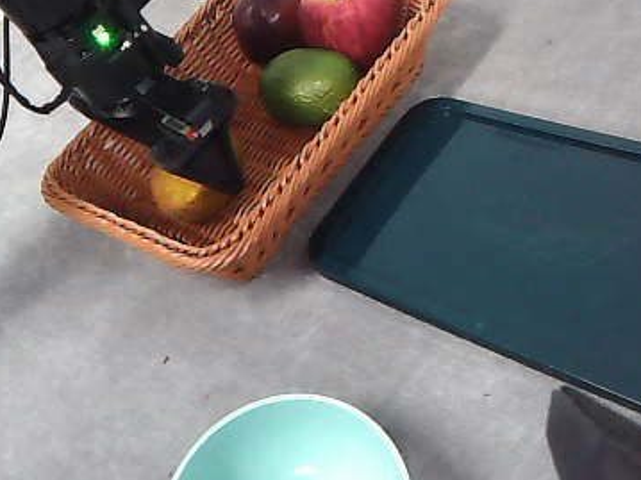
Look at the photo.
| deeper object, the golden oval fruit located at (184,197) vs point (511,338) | golden oval fruit located at (184,197) |
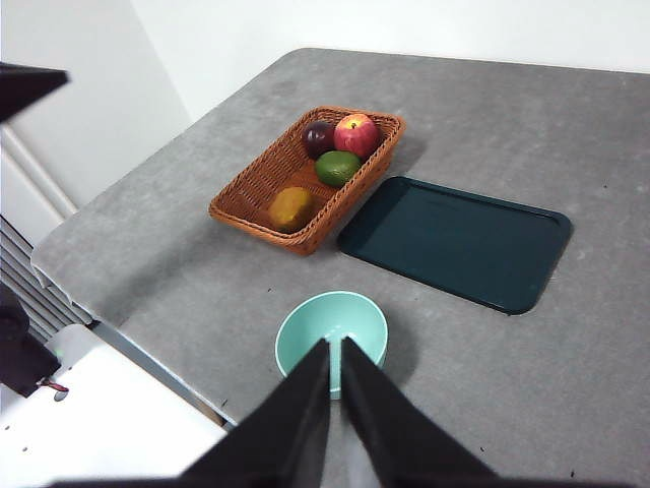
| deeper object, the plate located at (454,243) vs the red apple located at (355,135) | red apple |
